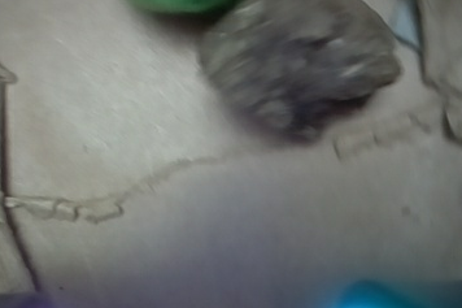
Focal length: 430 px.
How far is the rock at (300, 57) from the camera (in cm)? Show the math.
Real size ≈ 2.7 cm
Endpoints: (243, 0), (345, 102)
Size in pixels = √((345 - 243)² + (102 - 0)²) = 144 px
Distance = focal length × real size / size in pixels = 430 × 2.7 / 144 = 8.1 cm
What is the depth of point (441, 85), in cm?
9.3
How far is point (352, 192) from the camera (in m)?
0.10
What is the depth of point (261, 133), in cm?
9.9
